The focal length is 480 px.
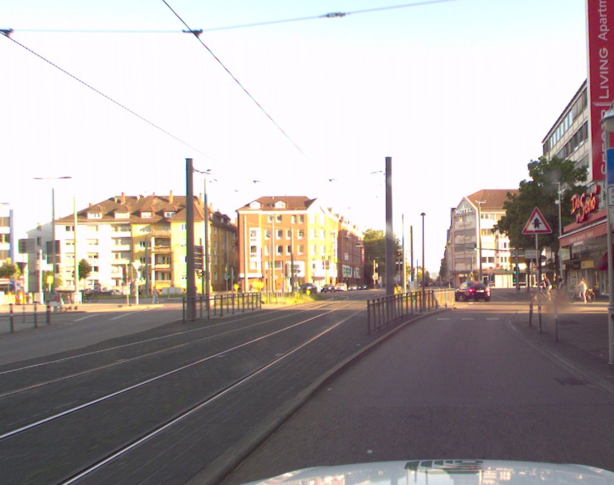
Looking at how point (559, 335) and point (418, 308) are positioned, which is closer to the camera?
point (559, 335)

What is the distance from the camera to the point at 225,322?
19.9 metres

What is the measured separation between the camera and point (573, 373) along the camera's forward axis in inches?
269

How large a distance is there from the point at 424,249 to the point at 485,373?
49.8 ft

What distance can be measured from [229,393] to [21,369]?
549 cm

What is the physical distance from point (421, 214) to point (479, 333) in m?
9.94

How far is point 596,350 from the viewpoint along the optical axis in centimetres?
852

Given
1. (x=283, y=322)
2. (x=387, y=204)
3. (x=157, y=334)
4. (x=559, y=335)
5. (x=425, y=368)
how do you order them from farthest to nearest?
(x=387, y=204) > (x=283, y=322) > (x=157, y=334) > (x=559, y=335) > (x=425, y=368)

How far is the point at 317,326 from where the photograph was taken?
1651 cm

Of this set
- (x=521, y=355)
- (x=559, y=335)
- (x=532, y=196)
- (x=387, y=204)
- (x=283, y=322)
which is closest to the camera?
(x=521, y=355)

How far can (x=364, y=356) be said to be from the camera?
9837 mm

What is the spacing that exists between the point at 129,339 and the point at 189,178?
327 inches

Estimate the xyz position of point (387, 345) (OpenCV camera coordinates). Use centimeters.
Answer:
(197, 245, 1138)

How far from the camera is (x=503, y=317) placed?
1811 cm

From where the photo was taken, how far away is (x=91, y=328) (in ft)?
66.8

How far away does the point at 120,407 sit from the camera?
6.50m

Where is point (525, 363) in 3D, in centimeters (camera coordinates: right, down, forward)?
(395, 218, 798)

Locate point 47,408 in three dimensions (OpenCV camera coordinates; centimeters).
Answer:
(-294, 199, 666)

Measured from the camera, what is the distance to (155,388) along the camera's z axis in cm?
754

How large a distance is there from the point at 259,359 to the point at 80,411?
3.59 m

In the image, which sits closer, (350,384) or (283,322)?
(350,384)

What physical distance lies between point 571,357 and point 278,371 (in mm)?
5305

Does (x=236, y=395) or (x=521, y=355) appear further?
(x=521, y=355)
